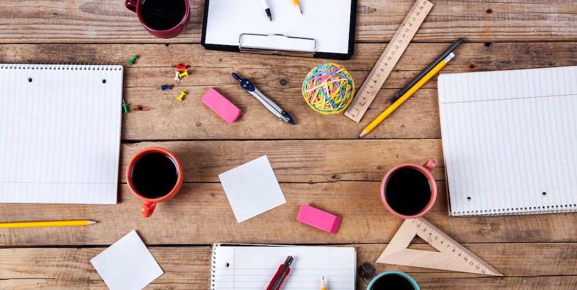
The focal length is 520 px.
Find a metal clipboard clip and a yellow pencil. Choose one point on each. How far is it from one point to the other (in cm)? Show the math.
Metal clipboard clip: at (277, 44), depth ≈ 79.0 cm
Yellow pencil: at (405, 95), depth ≈ 79.2 cm
Offset across the image ≈ 21.2 cm
Depth offset = 79.2 - 79.0 = 0.2 cm
Total distance = √(offset across the image² + depth offset²) = √(21.2² + 0.2²) = 21.2 cm
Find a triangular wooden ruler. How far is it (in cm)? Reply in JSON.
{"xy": [432, 258], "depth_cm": 78.2}
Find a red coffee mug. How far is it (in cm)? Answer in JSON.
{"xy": [146, 200], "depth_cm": 72.4}
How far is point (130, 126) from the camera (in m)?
0.796
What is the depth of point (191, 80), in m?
0.802
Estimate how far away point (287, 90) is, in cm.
80.4
